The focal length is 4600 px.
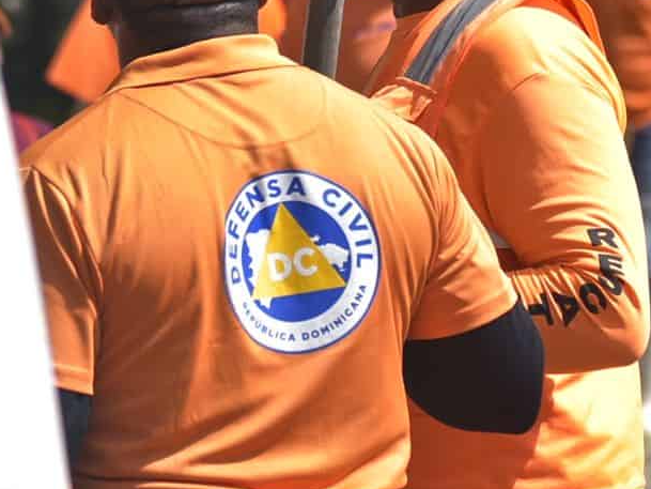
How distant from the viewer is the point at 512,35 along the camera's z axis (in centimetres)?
590

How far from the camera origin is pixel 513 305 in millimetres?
5296

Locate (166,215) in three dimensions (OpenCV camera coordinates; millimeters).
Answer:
(-165, -30, 4767)

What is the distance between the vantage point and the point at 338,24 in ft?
20.0

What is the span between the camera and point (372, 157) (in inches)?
195

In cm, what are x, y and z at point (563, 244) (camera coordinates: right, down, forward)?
(30, 0, 573)

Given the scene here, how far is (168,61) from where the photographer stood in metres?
5.03

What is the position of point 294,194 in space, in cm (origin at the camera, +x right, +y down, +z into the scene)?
(-3, -5, 486)

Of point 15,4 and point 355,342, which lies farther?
point 15,4

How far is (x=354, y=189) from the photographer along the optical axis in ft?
16.1

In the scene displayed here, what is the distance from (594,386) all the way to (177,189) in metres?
1.61

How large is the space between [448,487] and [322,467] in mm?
1162

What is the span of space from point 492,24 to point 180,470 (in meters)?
1.27

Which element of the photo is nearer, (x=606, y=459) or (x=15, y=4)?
(x=606, y=459)

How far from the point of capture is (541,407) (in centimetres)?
587

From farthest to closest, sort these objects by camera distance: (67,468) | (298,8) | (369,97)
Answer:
1. (298,8)
2. (369,97)
3. (67,468)

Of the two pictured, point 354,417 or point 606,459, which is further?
point 606,459

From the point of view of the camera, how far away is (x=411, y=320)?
5.18 m

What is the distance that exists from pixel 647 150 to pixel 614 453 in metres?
9.82

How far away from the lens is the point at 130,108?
4929 millimetres

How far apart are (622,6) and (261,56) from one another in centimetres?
1139

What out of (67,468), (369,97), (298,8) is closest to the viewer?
(67,468)

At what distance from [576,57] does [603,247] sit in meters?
0.37
